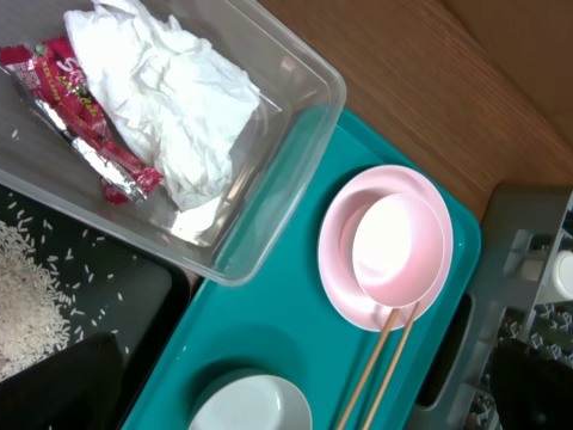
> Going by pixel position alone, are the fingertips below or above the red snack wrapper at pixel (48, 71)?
Below.
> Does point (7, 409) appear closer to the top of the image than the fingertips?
No.
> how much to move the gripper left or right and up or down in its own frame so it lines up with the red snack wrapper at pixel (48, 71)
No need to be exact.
18 centimeters left, 4 centimeters up.
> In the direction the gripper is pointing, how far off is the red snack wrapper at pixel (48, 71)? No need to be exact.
Around 22 centimeters.
